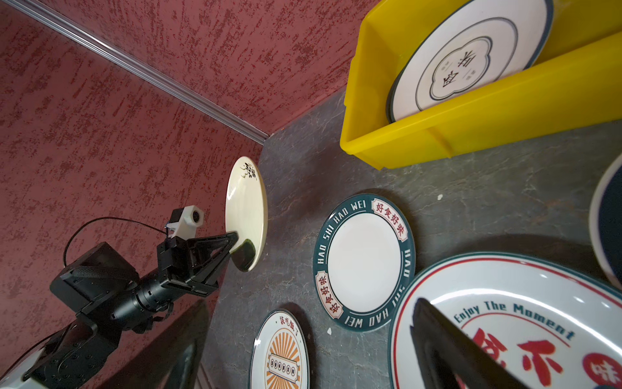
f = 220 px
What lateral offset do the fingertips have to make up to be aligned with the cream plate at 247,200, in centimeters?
Looks like 9.8 centimeters to the left.
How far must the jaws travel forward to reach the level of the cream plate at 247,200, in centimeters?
24.1 centimeters in the pointing direction.
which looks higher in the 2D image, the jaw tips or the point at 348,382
The jaw tips are higher in the 2D image.
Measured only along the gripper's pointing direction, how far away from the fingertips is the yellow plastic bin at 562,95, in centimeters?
Approximately 11.7 centimeters.
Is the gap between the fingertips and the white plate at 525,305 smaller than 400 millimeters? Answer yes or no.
yes
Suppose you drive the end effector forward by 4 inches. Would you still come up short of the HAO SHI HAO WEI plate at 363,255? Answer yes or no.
yes
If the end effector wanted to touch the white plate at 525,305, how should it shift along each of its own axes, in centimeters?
The fingertips will meet the white plate at 525,305 after a gripper-frame move of 18.0 centimeters to the right, 7.2 centimeters down and 6.0 centimeters forward.
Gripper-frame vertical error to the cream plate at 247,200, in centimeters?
In gripper coordinates, the vertical correction needed to align with the cream plate at 247,200 is 8.0 centimeters down.
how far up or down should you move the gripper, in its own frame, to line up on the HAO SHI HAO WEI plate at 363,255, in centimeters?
In the gripper frame, the vertical correction needed to align with the HAO SHI HAO WEI plate at 363,255 is 13.8 centimeters down.
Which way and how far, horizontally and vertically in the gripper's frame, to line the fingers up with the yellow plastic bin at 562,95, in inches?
To line the gripper up with the yellow plastic bin at 562,95 in its own frame, it should move 7.6 inches to the right and 2.9 inches up.
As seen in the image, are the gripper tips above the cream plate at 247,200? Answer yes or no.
No.
